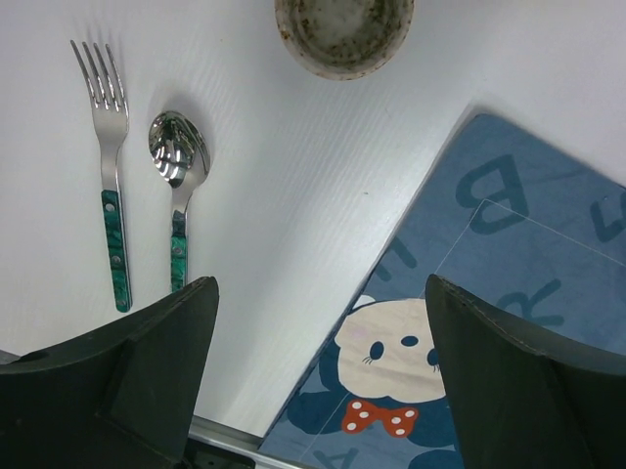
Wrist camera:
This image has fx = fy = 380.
How far to the left or right of where the gripper is pointing is the cup seen at (342, 33)?
1.3 cm right
Looking at the gripper, is the green-handled fork seen at (109, 194) off to its left or its right?
A: left B: right
A
How far ahead of the fingertips is the cup seen at (342, 33), measured along the gripper's pointing direction?
A: 28.7 cm B: 16.5 cm
B
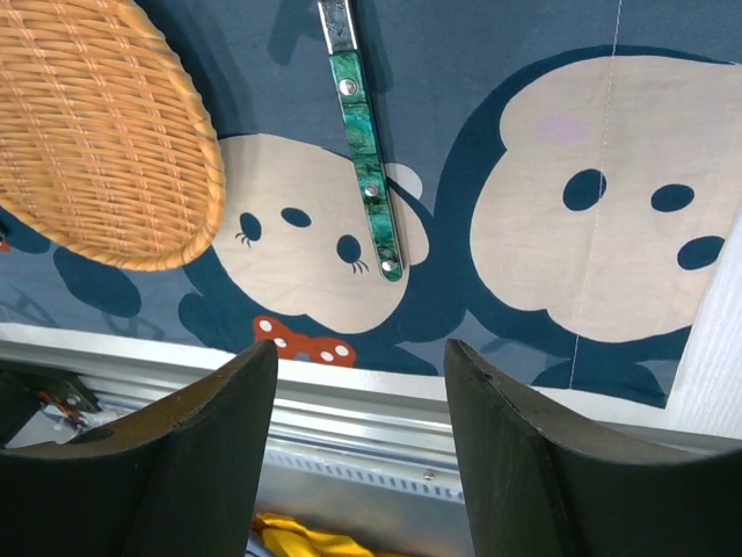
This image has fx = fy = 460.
How far to the left or right of where the gripper is pointing is the spoon?
0.2 cm right
How far ahead of the fingertips is the spoon, measured along the gripper's pointing direction?
A: 8.2 cm B: 12.9 cm
A
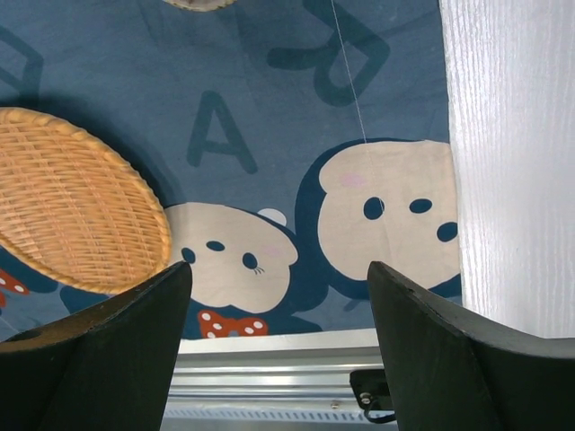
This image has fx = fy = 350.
How far to the left or right of where the gripper is pointing is the placemat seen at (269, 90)?
0.6 cm left
How far ahead of the fingertips is the aluminium rail, measured along the gripper's pointing direction?
A: 3.0 cm B: 4.3 cm
B
